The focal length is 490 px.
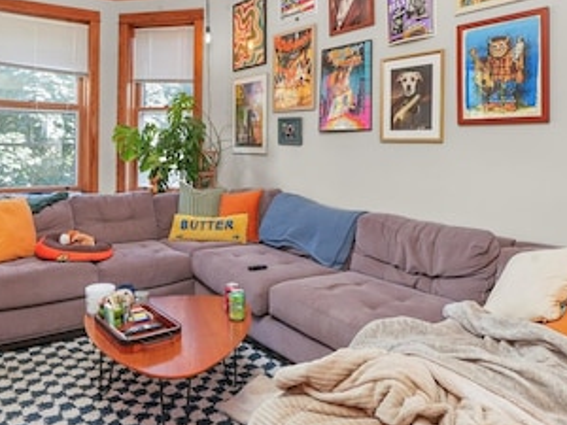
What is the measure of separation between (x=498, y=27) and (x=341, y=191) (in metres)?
1.49

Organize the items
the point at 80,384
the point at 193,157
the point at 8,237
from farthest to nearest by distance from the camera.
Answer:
the point at 193,157
the point at 8,237
the point at 80,384

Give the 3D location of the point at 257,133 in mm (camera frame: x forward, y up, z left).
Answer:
(4244, 710, 238)

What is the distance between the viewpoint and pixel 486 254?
260cm

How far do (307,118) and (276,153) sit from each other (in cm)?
47

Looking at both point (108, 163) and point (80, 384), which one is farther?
point (108, 163)

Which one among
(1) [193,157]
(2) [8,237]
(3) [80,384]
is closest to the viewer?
(3) [80,384]

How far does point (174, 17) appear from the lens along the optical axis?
180 inches

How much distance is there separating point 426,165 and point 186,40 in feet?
9.24

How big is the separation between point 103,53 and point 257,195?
7.30 ft

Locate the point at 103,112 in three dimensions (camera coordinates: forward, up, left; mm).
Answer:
(4641, 1003, 1802)

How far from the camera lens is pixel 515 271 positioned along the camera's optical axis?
2.27 m

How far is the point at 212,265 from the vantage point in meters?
3.22

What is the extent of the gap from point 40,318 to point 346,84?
2.47 m

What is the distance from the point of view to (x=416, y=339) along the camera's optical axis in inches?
73.6

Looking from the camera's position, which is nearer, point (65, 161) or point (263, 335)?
point (263, 335)

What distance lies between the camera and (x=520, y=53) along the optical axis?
2544mm

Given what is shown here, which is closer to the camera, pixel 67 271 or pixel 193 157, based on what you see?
pixel 67 271

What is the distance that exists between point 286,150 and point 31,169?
2425mm

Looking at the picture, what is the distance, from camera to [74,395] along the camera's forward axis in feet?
7.76

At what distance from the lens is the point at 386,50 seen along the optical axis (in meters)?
3.18

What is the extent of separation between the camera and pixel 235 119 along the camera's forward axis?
4473 mm

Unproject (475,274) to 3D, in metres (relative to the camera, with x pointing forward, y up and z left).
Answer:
(2.60, -0.28, -0.92)
